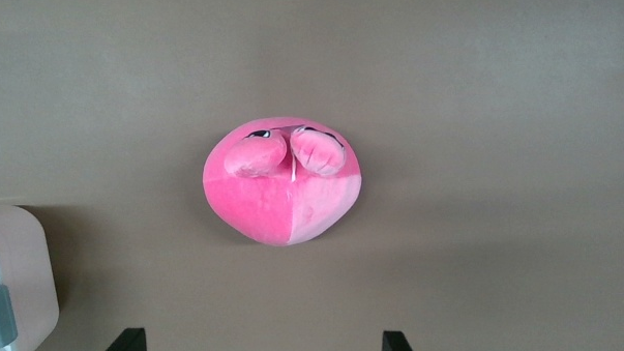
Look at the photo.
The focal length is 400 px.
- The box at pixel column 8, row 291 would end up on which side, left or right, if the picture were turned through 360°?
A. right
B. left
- B
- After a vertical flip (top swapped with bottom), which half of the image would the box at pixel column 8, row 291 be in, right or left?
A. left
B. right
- A
